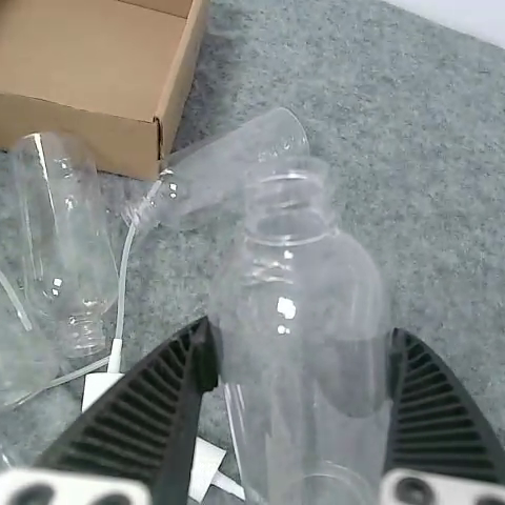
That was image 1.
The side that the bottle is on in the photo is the left.
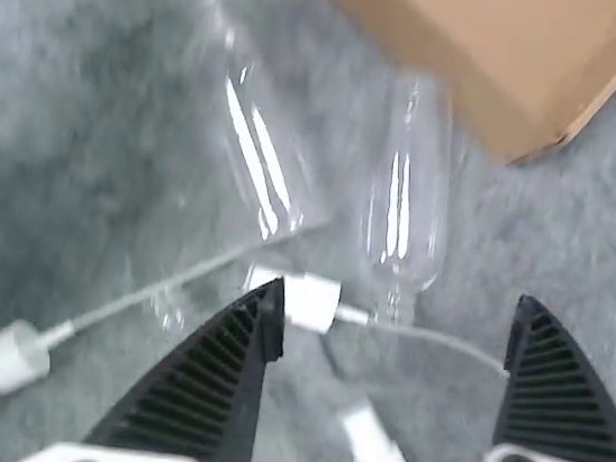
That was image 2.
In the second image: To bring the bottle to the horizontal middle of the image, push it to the left.
